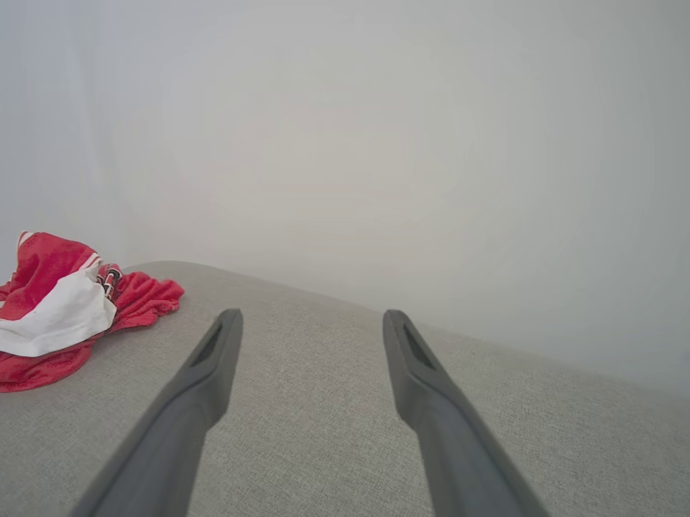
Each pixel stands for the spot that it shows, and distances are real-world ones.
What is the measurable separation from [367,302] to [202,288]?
0.303 metres

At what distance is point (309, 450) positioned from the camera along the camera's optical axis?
0.829 feet

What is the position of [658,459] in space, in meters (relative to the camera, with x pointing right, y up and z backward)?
(0.229, -0.147, -0.273)

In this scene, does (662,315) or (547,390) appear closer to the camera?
(547,390)

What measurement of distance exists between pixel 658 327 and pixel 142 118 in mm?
971

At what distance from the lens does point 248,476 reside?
0.763ft

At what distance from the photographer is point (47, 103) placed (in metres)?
0.711

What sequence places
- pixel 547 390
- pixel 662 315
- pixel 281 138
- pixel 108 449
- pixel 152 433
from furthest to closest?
pixel 281 138 → pixel 662 315 → pixel 547 390 → pixel 108 449 → pixel 152 433

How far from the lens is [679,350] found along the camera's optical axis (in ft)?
1.648

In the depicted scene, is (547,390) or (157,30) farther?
(157,30)

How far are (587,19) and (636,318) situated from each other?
0.384 metres

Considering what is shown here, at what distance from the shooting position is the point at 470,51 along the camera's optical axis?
48.1 cm

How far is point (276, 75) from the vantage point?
0.588 meters

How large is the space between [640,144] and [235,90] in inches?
23.59

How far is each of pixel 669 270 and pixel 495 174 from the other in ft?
0.796

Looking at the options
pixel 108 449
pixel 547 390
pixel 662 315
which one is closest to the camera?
pixel 108 449

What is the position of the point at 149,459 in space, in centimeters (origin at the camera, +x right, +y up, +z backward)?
(-3.5, -3.6, -6.0)

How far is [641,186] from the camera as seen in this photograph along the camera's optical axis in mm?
461

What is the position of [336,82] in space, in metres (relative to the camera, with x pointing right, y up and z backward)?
(-0.013, 0.274, -0.556)

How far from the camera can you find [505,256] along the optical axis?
1.811ft

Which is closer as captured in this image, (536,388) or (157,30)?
(536,388)

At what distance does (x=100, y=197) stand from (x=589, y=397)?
1021 mm

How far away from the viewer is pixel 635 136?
44.8cm
